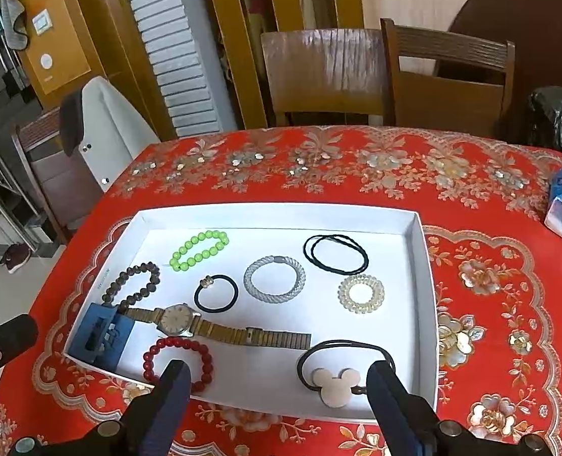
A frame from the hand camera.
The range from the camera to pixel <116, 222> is 42.9cm.
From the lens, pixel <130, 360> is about 25.6cm away.
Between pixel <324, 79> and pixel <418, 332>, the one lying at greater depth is pixel <324, 79>.
